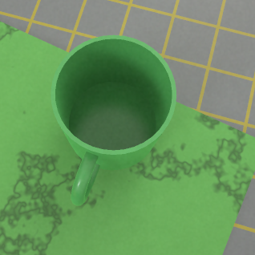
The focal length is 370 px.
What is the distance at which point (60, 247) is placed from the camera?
0.31 metres

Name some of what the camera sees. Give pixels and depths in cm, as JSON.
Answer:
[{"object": "mug", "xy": [111, 104], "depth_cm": 34.1}]

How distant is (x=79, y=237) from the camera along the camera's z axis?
0.32 meters

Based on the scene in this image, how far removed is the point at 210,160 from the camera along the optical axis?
1.108 feet

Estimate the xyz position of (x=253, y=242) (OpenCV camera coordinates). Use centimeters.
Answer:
(10.8, 9.9, 32.6)

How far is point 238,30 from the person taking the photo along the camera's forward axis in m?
0.37

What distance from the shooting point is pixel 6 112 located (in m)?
0.34

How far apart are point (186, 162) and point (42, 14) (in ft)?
0.67

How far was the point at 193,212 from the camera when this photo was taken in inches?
12.87

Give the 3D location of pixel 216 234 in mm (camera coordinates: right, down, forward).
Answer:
(76, 92, 324)

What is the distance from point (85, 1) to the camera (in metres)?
0.37

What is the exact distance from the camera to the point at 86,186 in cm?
25.2
